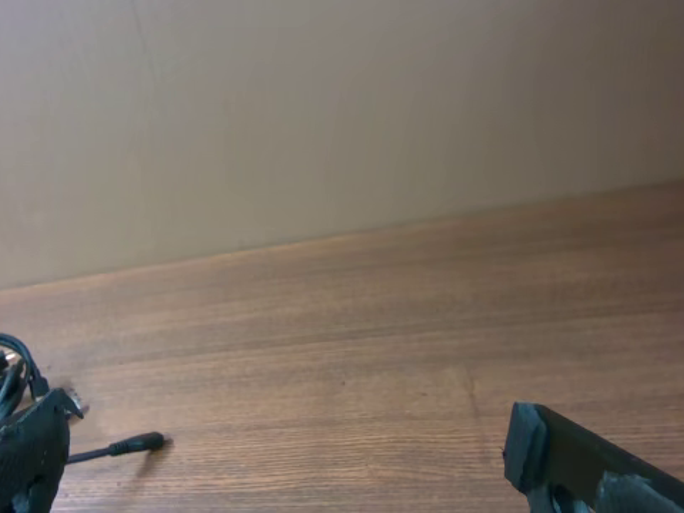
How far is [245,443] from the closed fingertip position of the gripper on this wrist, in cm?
26.3

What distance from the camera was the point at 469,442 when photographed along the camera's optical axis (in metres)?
0.306

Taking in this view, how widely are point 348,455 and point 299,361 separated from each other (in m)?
0.112

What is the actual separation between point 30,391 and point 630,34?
2.339 feet

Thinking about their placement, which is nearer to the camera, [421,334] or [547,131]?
[421,334]

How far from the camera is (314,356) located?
1.333ft

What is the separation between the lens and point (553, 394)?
1.087 ft

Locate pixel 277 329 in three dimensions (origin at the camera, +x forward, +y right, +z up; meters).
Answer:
(0.454, -0.065, -0.073)

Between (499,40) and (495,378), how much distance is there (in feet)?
1.252

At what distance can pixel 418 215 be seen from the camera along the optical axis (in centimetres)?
62.7

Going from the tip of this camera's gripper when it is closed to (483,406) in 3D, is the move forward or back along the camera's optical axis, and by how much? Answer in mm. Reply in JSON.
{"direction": "forward", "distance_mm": 235}

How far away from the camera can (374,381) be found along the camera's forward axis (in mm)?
368

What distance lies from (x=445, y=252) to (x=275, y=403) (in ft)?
0.885

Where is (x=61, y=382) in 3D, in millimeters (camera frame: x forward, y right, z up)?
(428, -276, -125)

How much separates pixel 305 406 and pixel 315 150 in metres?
0.339

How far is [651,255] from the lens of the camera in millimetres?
462

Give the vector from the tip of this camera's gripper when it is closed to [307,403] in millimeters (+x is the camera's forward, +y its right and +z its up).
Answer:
(263, -18, -80)

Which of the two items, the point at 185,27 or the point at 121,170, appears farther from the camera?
the point at 121,170

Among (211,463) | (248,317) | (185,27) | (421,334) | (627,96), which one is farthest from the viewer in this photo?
(627,96)

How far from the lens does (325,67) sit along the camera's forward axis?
540 millimetres

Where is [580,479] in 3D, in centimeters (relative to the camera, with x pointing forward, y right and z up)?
(7.9, 3.8, -3.6)

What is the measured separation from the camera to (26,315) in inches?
22.62

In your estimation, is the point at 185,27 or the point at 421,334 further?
the point at 185,27

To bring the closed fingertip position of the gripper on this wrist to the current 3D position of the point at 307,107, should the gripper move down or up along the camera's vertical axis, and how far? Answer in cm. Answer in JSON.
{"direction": "up", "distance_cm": 21.6}

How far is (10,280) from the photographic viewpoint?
66.4cm

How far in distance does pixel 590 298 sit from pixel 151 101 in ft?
1.709

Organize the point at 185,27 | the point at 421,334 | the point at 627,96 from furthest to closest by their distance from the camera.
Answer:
1. the point at 627,96
2. the point at 185,27
3. the point at 421,334
